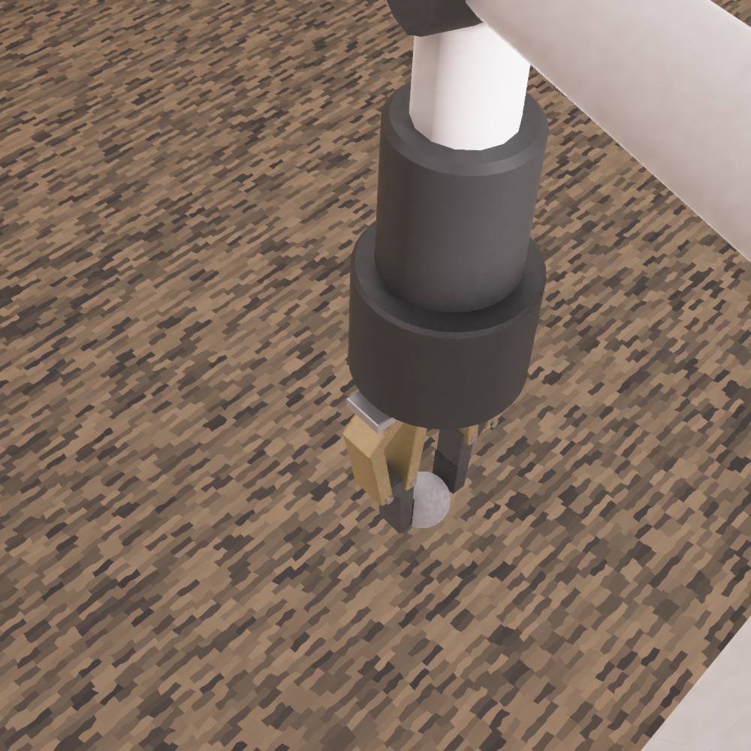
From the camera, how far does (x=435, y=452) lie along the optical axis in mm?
609

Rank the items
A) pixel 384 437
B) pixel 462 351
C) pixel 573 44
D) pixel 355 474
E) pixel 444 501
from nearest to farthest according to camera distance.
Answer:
pixel 573 44 < pixel 462 351 < pixel 384 437 < pixel 355 474 < pixel 444 501

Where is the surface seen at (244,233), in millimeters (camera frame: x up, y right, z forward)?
(273, -253, 2274)

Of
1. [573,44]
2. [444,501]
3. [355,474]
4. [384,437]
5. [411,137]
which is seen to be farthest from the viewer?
[444,501]

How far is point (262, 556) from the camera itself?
176.4cm

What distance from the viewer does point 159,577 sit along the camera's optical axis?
173.5 cm

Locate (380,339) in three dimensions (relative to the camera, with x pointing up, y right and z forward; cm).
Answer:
(1.5, 0.2, 47.7)

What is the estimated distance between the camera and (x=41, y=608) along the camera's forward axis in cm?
169.7

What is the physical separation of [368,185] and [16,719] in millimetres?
1254

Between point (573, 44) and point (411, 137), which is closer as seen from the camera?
point (573, 44)

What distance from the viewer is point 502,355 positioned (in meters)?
0.478

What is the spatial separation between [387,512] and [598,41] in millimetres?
342

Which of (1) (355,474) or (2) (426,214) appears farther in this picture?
(1) (355,474)

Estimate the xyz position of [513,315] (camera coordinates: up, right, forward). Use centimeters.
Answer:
(2.4, 5.5, 46.7)

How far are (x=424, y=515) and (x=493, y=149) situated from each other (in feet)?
0.787

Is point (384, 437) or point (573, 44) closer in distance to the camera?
point (573, 44)

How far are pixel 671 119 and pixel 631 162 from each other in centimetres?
225.5

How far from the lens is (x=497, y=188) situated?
41.8 cm

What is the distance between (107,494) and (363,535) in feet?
1.330

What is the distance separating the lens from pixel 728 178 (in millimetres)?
256

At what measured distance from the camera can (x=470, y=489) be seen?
6.084 feet

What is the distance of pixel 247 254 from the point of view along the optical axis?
2234 millimetres
